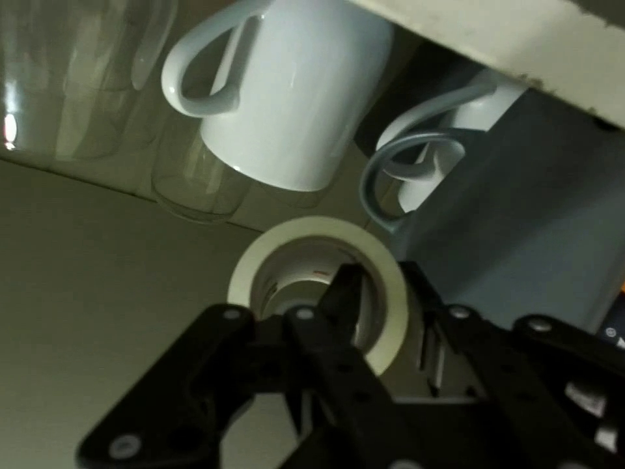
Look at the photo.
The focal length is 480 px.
The distance from the camera to the masking tape @ (314, 228) comes out to 168 mm.
In this photo, of the grey mug @ (522, 215) and the white mug @ (297, 98), the more distant one is the white mug.
Comparing how far point (485, 226) and point (333, 145) are from the camera, the nearer is point (485, 226).
The distance from the camera to point (4, 104) comes out to 190 mm.
Between point (596, 414) and point (24, 445), the one lying at greater depth is point (24, 445).
The z-distance from the camera to point (49, 299) is 328 mm.
